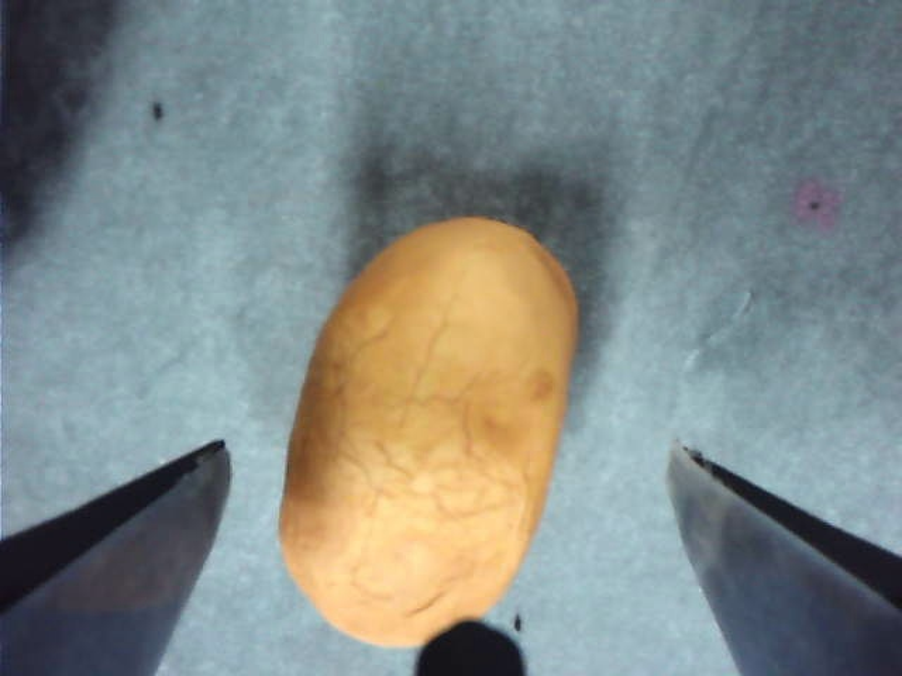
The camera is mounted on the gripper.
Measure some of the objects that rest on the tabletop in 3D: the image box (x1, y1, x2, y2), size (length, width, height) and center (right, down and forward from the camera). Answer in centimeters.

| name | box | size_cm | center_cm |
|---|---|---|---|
| yellow potato | [279, 218, 578, 646] | [8.4, 5.0, 5.8] | [-0.3, 1.5, 14.3] |

